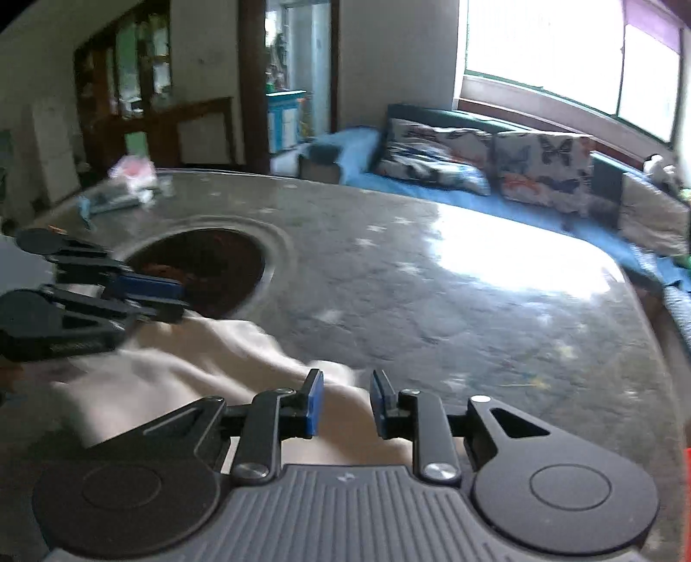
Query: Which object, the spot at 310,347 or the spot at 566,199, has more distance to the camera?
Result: The spot at 566,199
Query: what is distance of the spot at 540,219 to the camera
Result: 1.280 metres
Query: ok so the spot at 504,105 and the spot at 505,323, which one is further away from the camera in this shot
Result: The spot at 504,105
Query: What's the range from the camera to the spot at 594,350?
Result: 0.253 metres
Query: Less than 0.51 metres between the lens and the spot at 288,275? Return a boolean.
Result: True
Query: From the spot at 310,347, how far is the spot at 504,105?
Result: 2.504 metres
